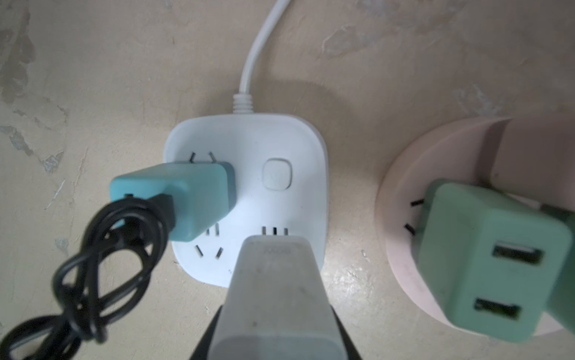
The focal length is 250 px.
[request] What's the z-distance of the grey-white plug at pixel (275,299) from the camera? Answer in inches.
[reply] Approx. 2.7 in
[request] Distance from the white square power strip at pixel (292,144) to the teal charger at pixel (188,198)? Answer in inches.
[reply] Approx. 2.3 in
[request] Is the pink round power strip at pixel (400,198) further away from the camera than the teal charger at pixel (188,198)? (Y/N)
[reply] Y
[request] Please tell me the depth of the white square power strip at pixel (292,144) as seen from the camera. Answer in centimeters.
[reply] Approx. 13.0 cm
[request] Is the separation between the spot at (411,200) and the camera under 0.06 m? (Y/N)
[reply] N
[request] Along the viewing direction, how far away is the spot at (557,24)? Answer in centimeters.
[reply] Approx. 12.5 cm
